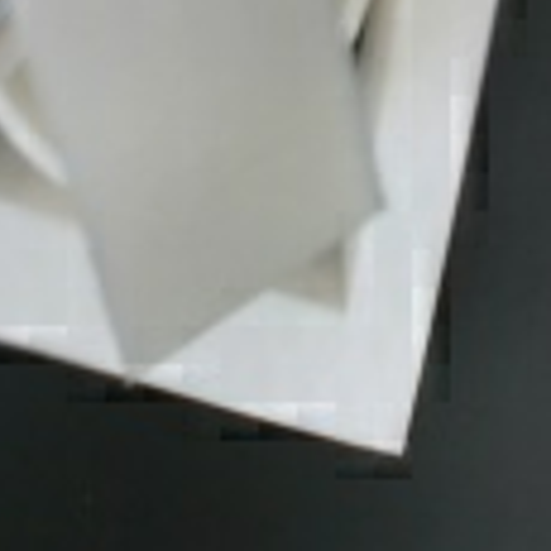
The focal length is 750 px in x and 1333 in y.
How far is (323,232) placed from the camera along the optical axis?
0.093m

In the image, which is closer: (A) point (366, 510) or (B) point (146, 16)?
(B) point (146, 16)

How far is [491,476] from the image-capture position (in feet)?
0.745

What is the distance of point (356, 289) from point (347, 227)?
84 millimetres

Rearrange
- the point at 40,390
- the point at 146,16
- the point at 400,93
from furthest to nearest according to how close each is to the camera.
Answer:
the point at 40,390, the point at 400,93, the point at 146,16

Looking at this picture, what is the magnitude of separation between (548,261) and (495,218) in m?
0.017

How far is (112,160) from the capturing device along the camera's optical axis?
8.9 cm

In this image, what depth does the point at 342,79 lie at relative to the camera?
8.9 centimetres

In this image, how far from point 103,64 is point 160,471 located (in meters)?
0.145

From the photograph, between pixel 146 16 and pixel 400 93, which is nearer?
pixel 146 16

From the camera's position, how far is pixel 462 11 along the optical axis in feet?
0.522

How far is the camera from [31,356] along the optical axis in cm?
21.1

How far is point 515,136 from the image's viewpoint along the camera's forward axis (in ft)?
0.652

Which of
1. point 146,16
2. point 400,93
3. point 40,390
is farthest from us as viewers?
point 40,390

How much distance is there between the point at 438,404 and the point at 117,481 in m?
0.094

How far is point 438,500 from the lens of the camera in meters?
0.229

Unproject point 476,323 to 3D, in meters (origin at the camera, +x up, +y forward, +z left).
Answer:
(-0.007, 0.213, -0.056)

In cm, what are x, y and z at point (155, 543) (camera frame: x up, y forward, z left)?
(-4.5, 23.0, 3.6)

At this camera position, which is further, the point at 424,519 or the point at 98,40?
the point at 424,519

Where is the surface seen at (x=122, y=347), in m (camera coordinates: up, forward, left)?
(-0.005, 0.096, 0.019)

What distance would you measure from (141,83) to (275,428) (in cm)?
13.9

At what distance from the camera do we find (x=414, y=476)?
0.226m

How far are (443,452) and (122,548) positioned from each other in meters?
0.097
